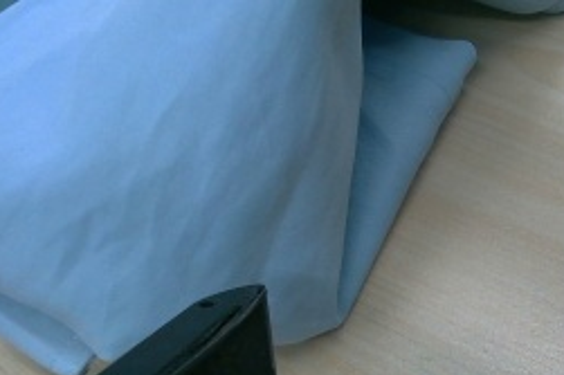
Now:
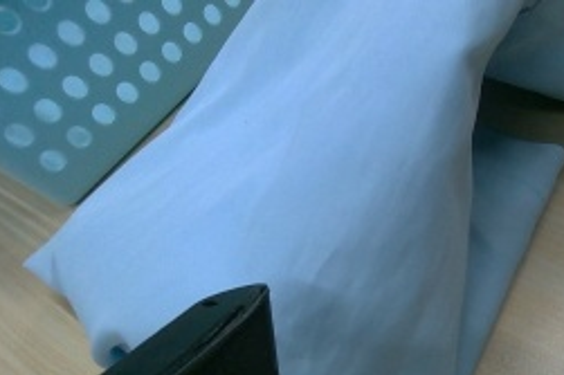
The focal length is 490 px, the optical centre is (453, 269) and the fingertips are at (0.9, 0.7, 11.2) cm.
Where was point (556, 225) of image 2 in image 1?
[462, 129]
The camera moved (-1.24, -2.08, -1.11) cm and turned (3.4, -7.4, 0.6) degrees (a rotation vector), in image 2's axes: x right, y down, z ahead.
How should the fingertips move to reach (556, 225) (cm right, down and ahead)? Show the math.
In image 1: (462, 129)
Lens distortion: small
Without the rotation = (462, 129) rotated by (-3.4, 7.4, -0.6) degrees = (524, 158)
Disparity in y = 158 − 225 = -67 px
Pixels from centre = 158 − 269 = -111 px
Depth = (focal length × move down − pixels from centre × move ahead) ÷ disparity = (490 × (-2.08) − (-111) × (-1.11)) ÷ (-67) = (-1019.2 − 123.21) ÷ (-67) = -1142.41 ÷ (-67) = 17.1 cm
Right of the camera = (x − centre x) × depth ÷ focal length = (556 − 453) × 17.1 ÷ 490 = 3.6 cm
Down from the camera = (y − centre y) × depth ÷ focal length = (225 − 269) × 17.1 ÷ 490 = -1.5 cm
From the fingertips = (right, down, depth) − fingertips = (3.6, -1.5, 17.1) − (0.9, 0.7, 11.2) = (2.7, -2.2, 5.9) cm
Between the fingers? no
